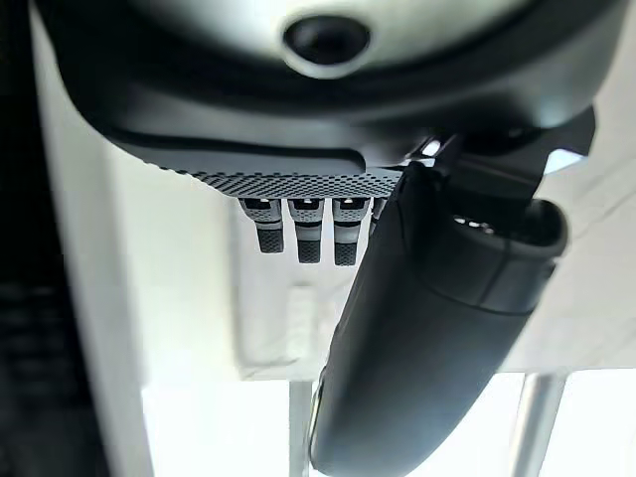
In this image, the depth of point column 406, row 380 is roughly 3.0 in.
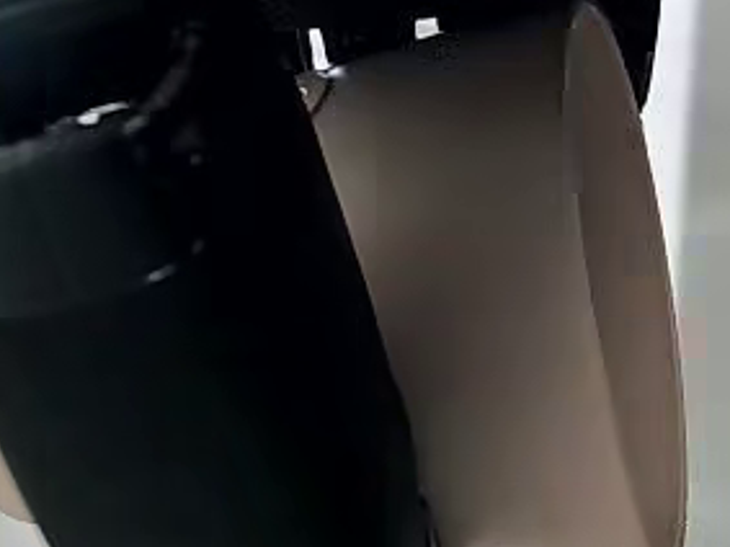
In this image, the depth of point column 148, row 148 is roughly 2.2 in.
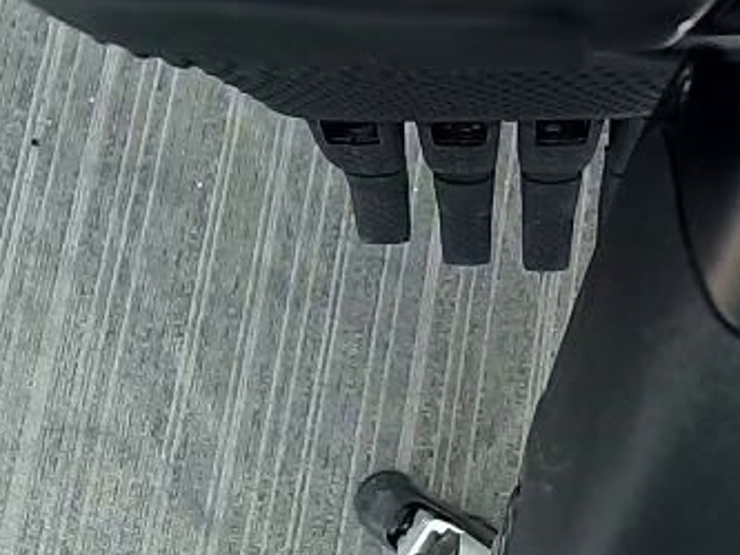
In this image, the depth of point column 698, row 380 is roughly 2.4 in.
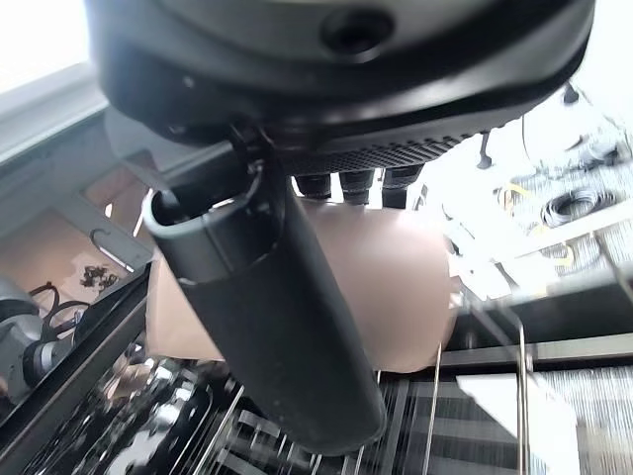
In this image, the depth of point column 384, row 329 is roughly 3.9 in.
